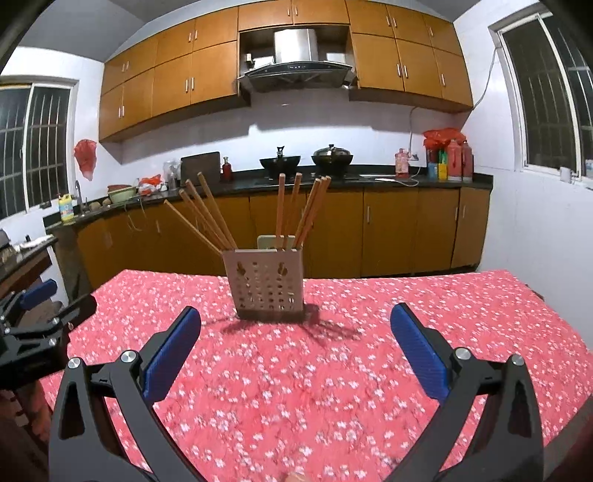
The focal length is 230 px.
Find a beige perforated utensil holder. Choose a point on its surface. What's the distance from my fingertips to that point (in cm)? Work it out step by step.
Where the fingertips would meet: pixel (297, 304), depth ≈ 12.9 cm
Beige perforated utensil holder: pixel (264, 278), depth ≈ 37.1 cm
Forward = object depth − fingertip depth = 37.1 − 12.9 = 24.2 cm
Right of the fingertips ≈ -5.3 cm
Down from the fingertips ≈ 2.6 cm
Distance = √(forward² + right² + down²) = √(24.2² + (-5.3)² + 2.6²) = 24.9 cm
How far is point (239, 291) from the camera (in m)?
0.389
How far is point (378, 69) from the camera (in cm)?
130.3
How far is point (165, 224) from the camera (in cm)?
155.8
